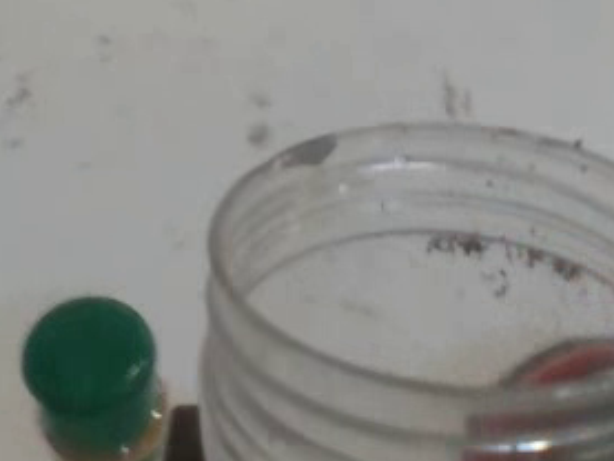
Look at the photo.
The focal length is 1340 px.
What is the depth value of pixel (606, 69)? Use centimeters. ~55.6 centimeters
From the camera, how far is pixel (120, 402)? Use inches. ~13.5 inches
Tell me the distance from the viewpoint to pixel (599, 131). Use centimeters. ~53.4 centimeters
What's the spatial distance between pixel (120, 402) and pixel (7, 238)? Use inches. ~6.8 inches
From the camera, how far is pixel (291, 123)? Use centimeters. ~53.5 centimeters
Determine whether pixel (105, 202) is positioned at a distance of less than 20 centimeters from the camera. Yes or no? no
